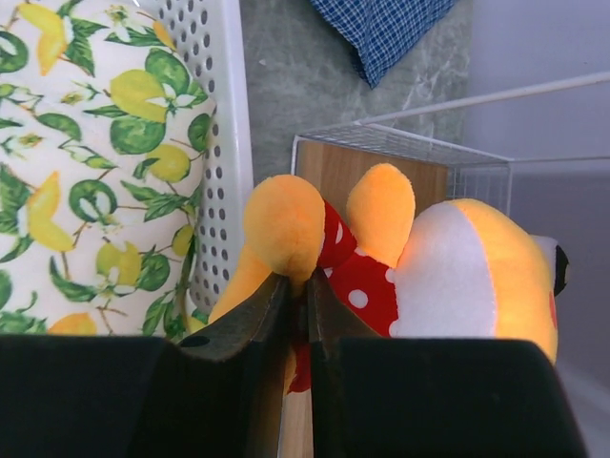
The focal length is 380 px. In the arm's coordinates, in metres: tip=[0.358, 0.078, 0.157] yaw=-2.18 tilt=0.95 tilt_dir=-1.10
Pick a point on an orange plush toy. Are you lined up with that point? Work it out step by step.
Orange plush toy: at (454, 271)
Going straight down, the gripper lands at: (238, 253)
Gap right in the picture ~ 0.048 m
Gap up in the picture ~ 0.002 m
Picture right, in the arm's axes = (cos(yaw), sin(yaw)) = (cos(-2.18), sin(-2.18)) = (-0.572, -0.820)
Picture up, in the arm's axes = (-sin(yaw), cos(yaw)) = (0.820, -0.572)
Move = gap right * picture right + gap up * picture up = 0.048 * (-0.572, -0.820) + 0.002 * (0.820, -0.572) = (-0.026, -0.041) m
Goal = tip + move = (0.358, 0.078) + (-0.026, -0.041) = (0.332, 0.037) m
Distance to move = sqrt((-0.026)**2 + (-0.041)**2) = 0.049 m
Lined up (within 0.02 m)? 0.049 >= 0.02, so no
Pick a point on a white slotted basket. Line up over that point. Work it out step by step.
White slotted basket: at (204, 28)
Going straight down, the gripper lands at: (238, 253)
Gap right in the picture ~ -0.014 m
Gap up in the picture ~ 0.118 m
Picture right, in the arm's axes = (cos(yaw), sin(yaw)) = (cos(-2.18), sin(-2.18)) = (-0.572, -0.820)
Picture up, in the arm's axes = (-sin(yaw), cos(yaw)) = (0.820, -0.572)
Move = gap right * picture right + gap up * picture up = -0.014 * (-0.572, -0.820) + 0.118 * (0.820, -0.572) = (0.105, -0.056) m
Goal = tip + move = (0.358, 0.078) + (0.105, -0.056) = (0.463, 0.022) m
Distance to move = sqrt(0.105**2 + (-0.056)**2) = 0.119 m
Lined up before the move (within 0.02 m)? 0.119 >= 0.02, so no
